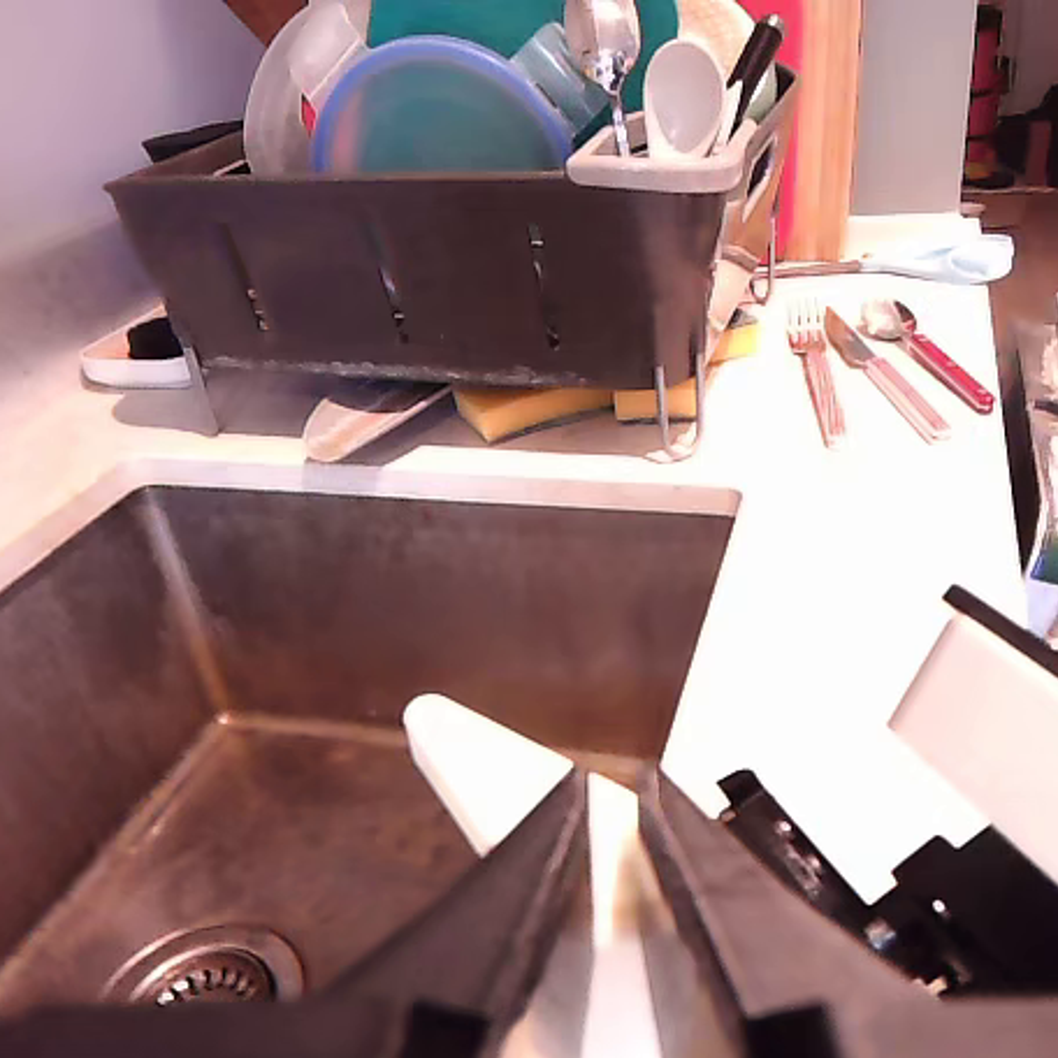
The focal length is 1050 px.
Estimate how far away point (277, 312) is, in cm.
56.4
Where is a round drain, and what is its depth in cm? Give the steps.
Pixel: (207, 964)
Edge pixels: (120, 968), (299, 961)
Apparent span = √((299 - 120)² + (968 - 961)²) = 179 px
Real span ≈ 9.6 cm
Depth = focal length × real span / apparent span = 1050 × 9.6 / 179 = 56.3 cm
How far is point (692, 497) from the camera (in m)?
0.547
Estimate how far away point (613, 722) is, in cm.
63.4
